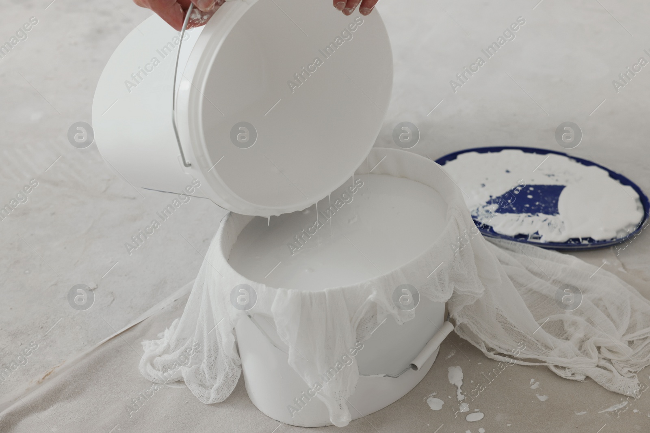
- So how far away from us is the white plastic bucket at pixel (344, 266) in this picture?
1) 2109mm
2) 466mm
3) 991mm
4) 4486mm
- 3)
- does point (376, 162) exceed 620mm in distance from the camera
1) Yes
2) No
- 1)
- Does point (401, 294) appear closer to the camera than point (621, 318) in this picture?
1) No
2) Yes
- 2)
- What's the range from the camera to point (304, 262)?
1) 1004mm
2) 522mm
- 1)
